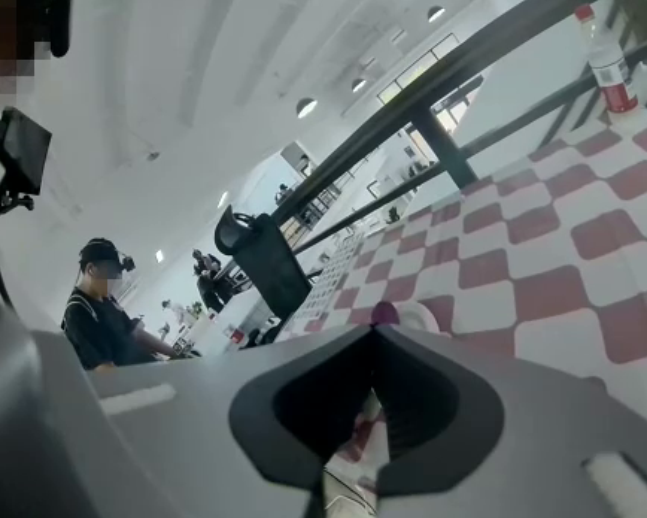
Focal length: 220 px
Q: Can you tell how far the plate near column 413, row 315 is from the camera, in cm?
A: I'd say 37.3 cm.
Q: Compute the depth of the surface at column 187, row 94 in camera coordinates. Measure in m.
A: Maybe 3.136 m.
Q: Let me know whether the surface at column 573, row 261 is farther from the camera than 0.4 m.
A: No.
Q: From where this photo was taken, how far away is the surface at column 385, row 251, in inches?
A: I'd estimate 24.7 in.
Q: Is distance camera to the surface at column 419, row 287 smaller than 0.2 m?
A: No.
